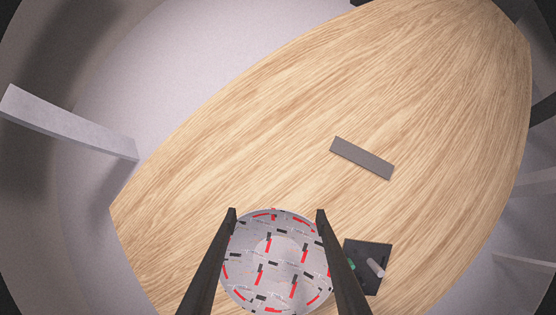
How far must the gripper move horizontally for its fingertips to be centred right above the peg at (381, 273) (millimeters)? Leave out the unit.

138

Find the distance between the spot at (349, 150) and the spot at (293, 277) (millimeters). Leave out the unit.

194

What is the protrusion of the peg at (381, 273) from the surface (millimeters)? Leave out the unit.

48

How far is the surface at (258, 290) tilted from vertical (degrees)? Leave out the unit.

50

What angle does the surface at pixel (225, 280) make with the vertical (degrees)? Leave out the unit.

35

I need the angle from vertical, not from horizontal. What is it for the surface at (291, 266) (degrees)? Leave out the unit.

90

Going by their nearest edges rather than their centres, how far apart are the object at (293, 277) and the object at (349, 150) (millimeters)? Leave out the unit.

99

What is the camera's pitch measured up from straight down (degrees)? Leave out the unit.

16

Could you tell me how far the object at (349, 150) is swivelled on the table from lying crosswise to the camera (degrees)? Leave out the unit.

29

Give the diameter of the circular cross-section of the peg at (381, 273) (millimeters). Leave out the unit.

10

